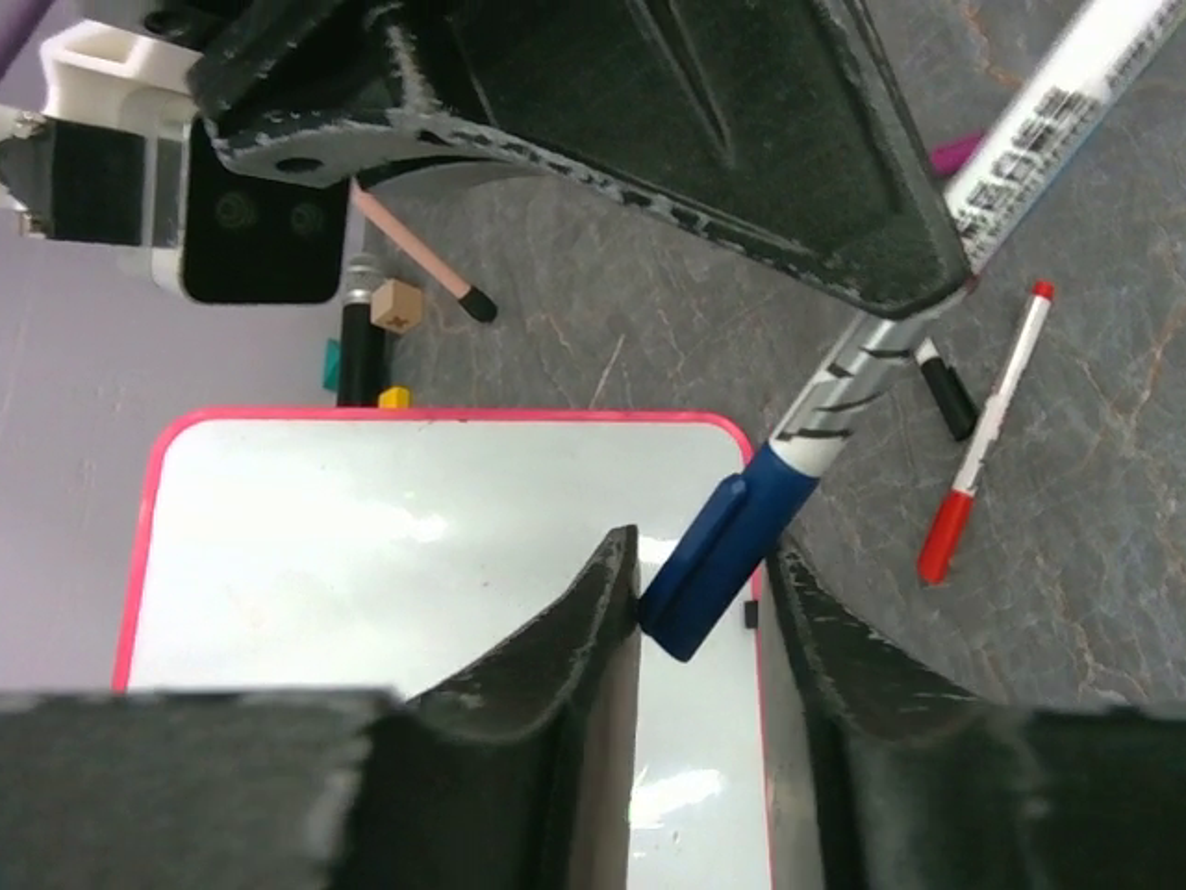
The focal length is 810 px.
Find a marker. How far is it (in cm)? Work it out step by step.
Position in the image: (949, 520)
Edge pixels: (925, 581), (1045, 282)
Apparent size = √((1045 − 925)² + (581 − 282)²) = 322 px
True size ≈ 14.2 cm
Distance = focal length × true size / apparent size = 810 × 14.2 / 322 = 35.7 cm
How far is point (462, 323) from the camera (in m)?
0.640
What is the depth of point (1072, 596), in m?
0.326
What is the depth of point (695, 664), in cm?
37.3
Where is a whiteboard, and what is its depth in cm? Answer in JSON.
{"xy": [360, 538], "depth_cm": 36.2}
